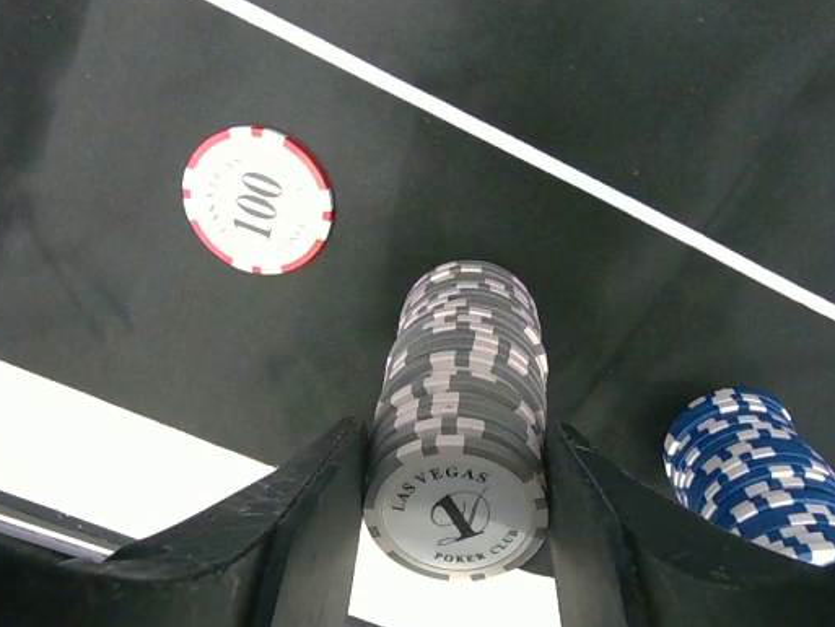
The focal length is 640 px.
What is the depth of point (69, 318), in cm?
19.3
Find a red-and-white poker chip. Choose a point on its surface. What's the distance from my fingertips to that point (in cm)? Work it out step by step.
Where the fingertips would meet: pixel (456, 433), depth ≈ 14.9 cm
Red-and-white poker chip: pixel (256, 192), depth ≈ 16.9 cm
Forward = object depth − fingertip depth = 16.9 − 14.9 = 2.0 cm
Right of the fingertips ≈ -5.3 cm
Down from the fingertips ≈ -6.1 cm
Straight-line distance = √(forward² + right² + down²) = √(2.0² + (-5.3)² + (-6.1)²) = 8.3 cm
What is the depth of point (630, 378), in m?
0.20
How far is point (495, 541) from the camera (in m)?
0.14
